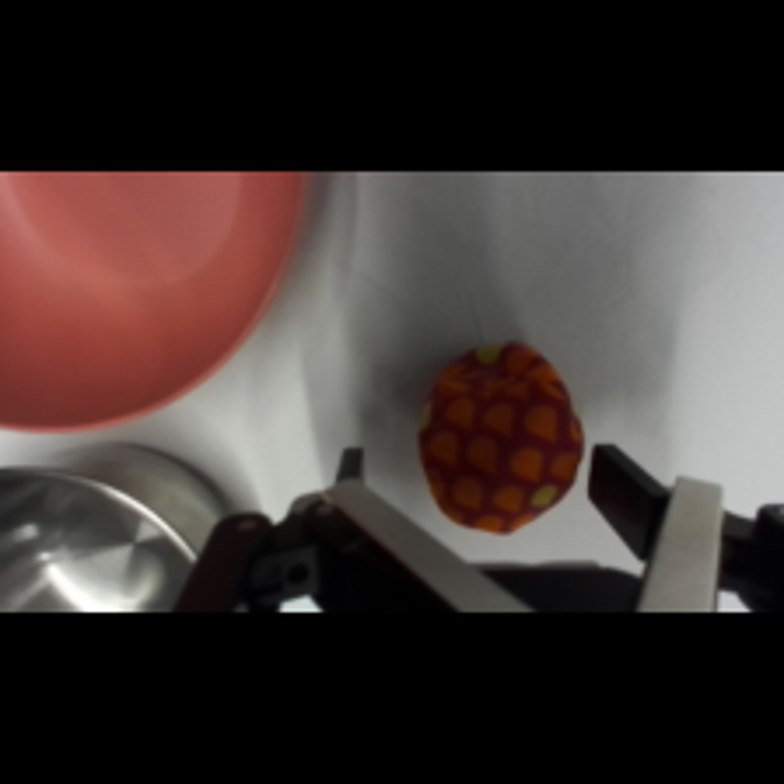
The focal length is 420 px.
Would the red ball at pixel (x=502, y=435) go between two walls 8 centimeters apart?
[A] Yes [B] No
[A] Yes
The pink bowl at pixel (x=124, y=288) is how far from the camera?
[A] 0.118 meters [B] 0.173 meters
[B] 0.173 meters
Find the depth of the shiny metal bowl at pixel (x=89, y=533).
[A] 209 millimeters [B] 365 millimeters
[A] 209 millimeters
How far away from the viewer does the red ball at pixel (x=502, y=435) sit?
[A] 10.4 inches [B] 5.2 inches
[B] 5.2 inches
